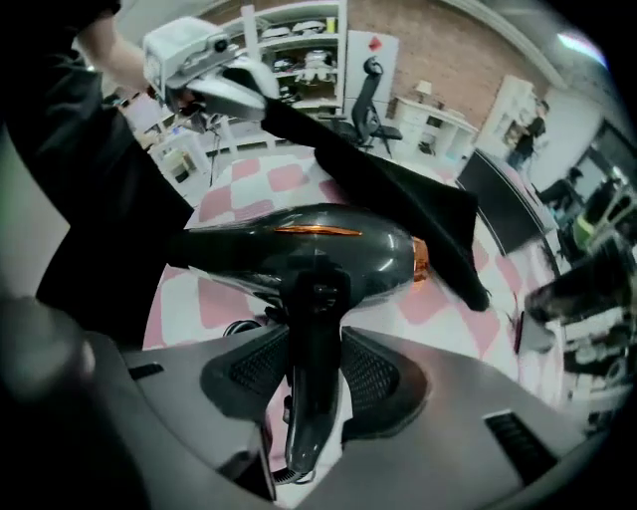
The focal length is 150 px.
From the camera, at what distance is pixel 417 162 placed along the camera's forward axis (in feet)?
5.788

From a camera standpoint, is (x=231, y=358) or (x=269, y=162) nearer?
(x=231, y=358)

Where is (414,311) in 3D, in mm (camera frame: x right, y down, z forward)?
(107, 63, 142)

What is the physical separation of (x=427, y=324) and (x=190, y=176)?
10.288ft

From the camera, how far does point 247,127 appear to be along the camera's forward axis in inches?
81.46

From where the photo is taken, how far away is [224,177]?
0.284 m

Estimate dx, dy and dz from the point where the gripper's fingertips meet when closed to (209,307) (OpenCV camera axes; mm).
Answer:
(-119, 11, 44)

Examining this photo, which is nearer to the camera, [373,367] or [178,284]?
[373,367]

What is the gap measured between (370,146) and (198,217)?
2.402 meters

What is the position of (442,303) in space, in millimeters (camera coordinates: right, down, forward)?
(148, 59, 142)

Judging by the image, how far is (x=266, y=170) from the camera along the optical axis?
0.281m

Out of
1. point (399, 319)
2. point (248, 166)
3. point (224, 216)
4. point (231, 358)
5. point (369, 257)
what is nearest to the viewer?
point (231, 358)

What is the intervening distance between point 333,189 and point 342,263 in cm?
19.2

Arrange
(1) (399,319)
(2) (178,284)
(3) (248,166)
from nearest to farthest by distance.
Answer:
(1) (399,319) < (2) (178,284) < (3) (248,166)

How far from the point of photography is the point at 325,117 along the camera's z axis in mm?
993

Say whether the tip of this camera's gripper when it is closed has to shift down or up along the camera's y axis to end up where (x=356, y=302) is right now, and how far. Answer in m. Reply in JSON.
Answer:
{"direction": "up", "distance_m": 0.023}

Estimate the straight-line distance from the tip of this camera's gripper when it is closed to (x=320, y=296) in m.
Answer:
0.034

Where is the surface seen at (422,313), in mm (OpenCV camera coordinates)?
(117, 66, 140)

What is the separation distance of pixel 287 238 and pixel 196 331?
16.4cm

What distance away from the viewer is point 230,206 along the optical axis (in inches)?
9.25

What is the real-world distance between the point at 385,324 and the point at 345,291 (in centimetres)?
9.0

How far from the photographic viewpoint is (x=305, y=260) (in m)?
0.087

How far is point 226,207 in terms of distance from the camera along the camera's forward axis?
0.235 metres

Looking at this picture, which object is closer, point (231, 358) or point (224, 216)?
point (231, 358)

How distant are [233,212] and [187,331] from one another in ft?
0.611

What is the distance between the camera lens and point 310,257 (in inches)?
3.42

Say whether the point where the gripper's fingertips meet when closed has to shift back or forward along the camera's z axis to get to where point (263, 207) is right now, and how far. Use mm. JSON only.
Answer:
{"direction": "forward", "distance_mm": 122}
